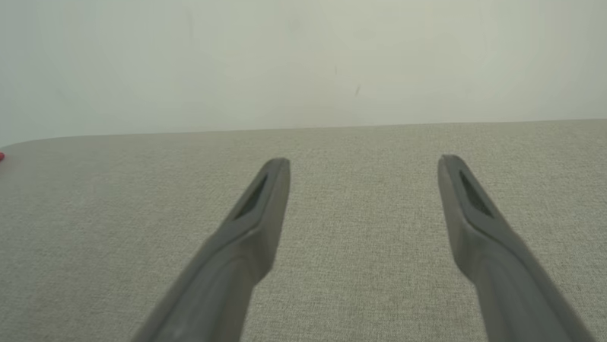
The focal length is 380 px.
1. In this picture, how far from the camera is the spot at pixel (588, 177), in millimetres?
Roughly 289 mm
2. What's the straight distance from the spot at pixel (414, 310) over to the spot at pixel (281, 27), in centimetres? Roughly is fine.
Roughly 52 cm
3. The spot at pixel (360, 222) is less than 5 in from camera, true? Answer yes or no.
No
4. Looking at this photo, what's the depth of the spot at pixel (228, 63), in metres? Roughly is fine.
Roughly 0.68 m
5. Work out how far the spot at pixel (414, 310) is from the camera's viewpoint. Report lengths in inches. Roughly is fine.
Roughly 9 in
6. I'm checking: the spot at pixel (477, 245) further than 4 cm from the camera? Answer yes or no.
Yes
